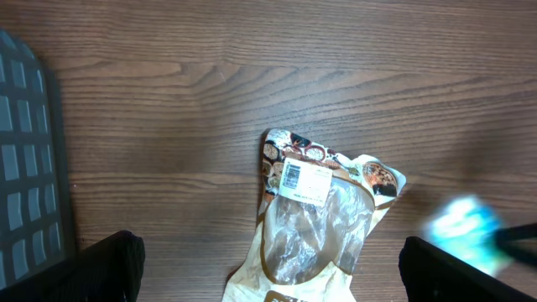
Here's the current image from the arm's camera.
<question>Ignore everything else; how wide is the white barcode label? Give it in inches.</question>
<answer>1.9 inches</answer>
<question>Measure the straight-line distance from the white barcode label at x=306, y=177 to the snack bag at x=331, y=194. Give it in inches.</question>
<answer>1.2 inches</answer>
